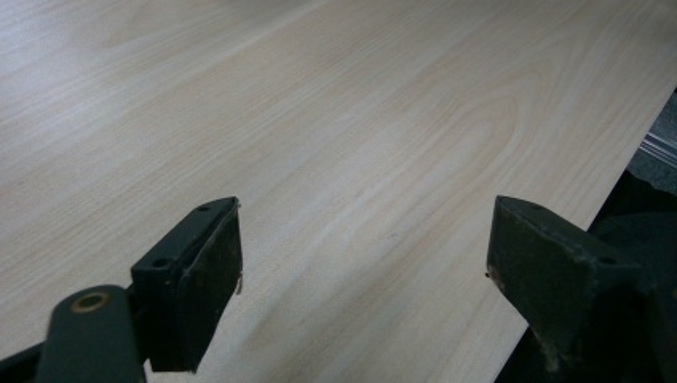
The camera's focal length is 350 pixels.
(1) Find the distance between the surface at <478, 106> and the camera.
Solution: 7.3in
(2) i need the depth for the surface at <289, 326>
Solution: 4.8in
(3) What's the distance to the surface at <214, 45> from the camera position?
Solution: 7.7in
